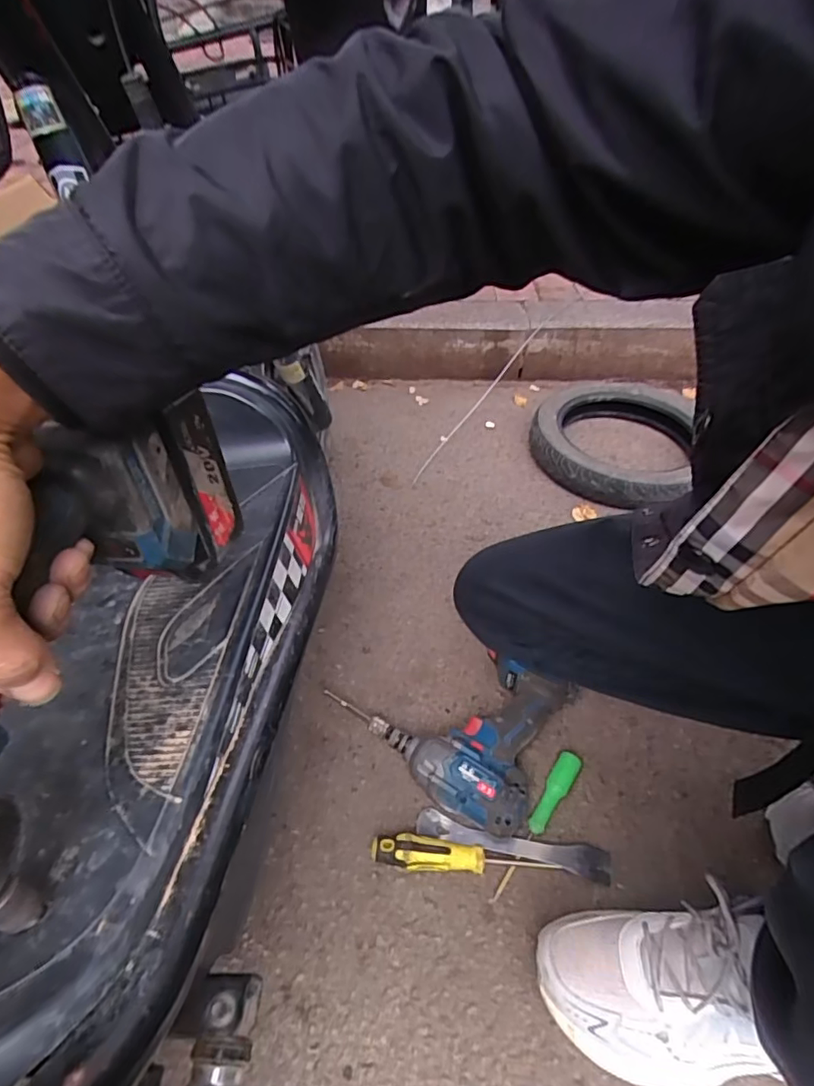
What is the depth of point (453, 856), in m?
0.538
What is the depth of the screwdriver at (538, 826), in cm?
58.1
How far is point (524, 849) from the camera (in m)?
0.569
